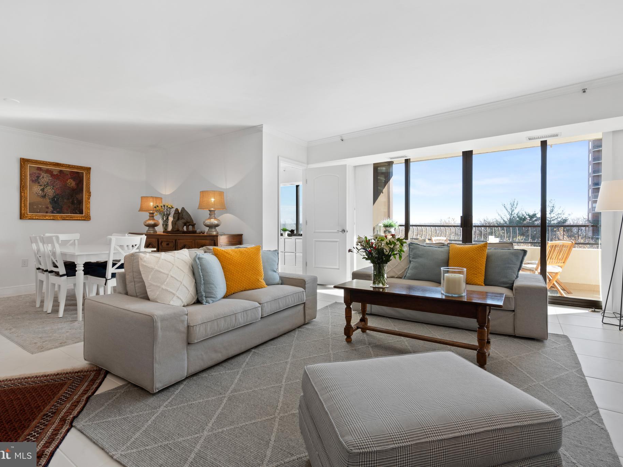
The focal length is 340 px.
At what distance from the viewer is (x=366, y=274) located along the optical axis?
3.77 m

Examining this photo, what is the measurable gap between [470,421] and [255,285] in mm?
2218

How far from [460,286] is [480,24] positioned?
75.8 inches

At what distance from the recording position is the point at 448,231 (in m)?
5.68

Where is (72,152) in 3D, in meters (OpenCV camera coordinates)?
(-3.88, -1.32, 5.45)

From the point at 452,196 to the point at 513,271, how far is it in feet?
8.06

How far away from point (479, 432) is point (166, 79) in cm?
365

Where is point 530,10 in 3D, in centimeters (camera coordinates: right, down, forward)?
(149, -151, 228)

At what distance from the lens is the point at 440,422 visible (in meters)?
1.00

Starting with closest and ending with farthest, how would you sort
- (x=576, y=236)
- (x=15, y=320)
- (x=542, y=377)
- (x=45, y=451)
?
1. (x=45, y=451)
2. (x=542, y=377)
3. (x=15, y=320)
4. (x=576, y=236)

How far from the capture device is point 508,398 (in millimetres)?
1129

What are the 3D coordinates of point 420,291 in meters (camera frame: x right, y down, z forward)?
(0.89, 0.47, 2.75)

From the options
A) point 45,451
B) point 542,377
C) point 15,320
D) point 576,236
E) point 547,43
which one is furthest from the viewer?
point 576,236

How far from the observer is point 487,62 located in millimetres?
2994

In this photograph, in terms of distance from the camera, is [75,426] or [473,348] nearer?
[75,426]

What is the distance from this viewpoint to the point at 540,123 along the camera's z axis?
3729mm

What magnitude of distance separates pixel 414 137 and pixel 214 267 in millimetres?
3357

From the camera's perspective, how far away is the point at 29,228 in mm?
5023

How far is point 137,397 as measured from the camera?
1.94 m

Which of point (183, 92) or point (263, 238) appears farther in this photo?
point (263, 238)

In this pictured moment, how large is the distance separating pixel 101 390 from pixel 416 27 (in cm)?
323

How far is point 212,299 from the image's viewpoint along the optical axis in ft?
8.31

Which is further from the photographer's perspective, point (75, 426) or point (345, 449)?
point (75, 426)
